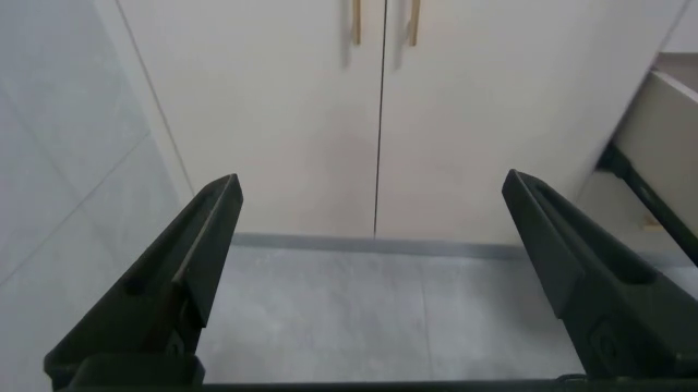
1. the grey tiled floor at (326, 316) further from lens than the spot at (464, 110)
Yes.
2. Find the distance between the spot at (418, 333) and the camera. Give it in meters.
0.786 meters.
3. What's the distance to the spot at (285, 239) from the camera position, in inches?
37.7 inches.
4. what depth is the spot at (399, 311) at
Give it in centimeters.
82.8 centimeters.
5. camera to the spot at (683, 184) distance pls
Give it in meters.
0.486 meters.
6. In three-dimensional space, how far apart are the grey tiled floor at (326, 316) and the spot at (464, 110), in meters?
0.543 meters.
